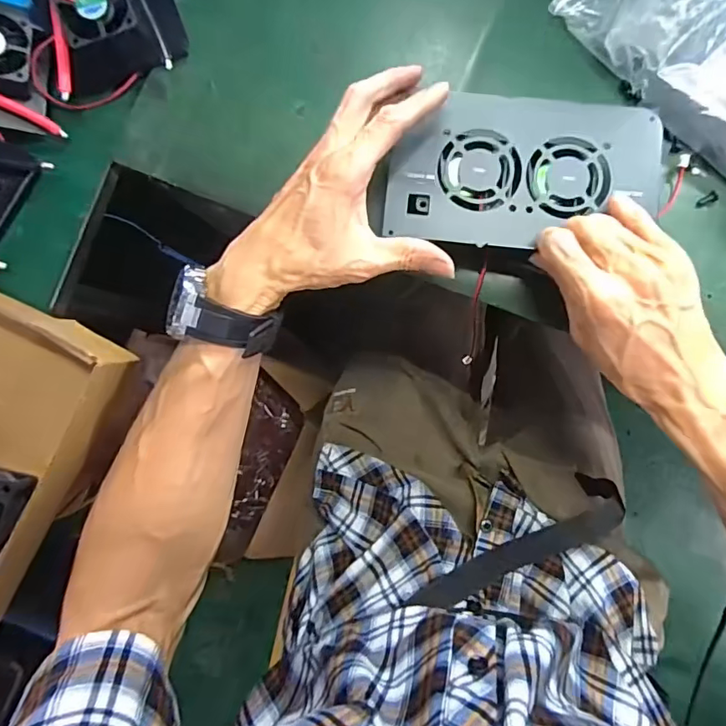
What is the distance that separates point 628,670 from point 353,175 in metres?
0.44

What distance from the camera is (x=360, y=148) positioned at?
302 millimetres

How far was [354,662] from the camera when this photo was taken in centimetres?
35.4

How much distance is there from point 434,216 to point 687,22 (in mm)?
221

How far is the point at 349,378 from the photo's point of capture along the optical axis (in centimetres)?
61.2

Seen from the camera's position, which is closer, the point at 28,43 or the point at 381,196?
the point at 381,196

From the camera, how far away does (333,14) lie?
390 millimetres

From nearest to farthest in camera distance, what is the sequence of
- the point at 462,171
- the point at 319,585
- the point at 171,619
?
the point at 462,171
the point at 171,619
the point at 319,585

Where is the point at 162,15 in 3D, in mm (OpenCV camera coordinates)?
(-146, -260, 382)

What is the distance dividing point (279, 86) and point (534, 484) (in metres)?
0.43

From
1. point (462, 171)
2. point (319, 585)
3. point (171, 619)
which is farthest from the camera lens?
point (319, 585)

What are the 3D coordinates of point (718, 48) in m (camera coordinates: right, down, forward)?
(0.256, -0.226, 0.319)

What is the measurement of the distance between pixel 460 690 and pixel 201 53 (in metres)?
0.46

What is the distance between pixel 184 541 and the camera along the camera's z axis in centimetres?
36.4

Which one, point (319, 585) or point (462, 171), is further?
point (319, 585)

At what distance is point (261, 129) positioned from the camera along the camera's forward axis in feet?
1.27

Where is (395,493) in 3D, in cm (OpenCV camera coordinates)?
(3.7, 12.7, 52.6)

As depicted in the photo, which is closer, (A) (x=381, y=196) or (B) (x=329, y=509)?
(A) (x=381, y=196)

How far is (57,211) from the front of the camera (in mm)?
402

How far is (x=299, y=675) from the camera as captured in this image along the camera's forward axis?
42.5 centimetres

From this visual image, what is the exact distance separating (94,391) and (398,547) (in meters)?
0.29

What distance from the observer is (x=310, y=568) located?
20.65 inches

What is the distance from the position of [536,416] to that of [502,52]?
1.168 feet
